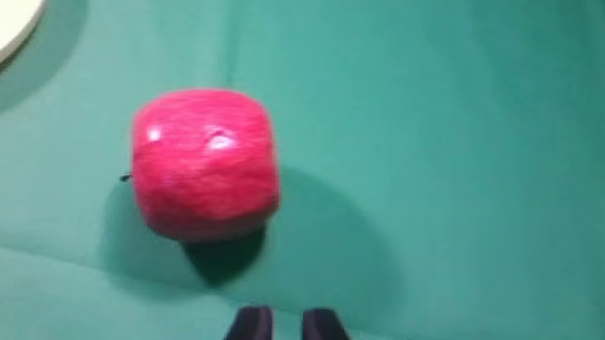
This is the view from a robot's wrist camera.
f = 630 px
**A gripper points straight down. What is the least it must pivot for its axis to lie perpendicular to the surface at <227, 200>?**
50°.

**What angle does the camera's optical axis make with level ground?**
63°.

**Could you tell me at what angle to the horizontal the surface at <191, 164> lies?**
21°.

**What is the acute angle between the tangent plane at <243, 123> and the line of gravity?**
66°.

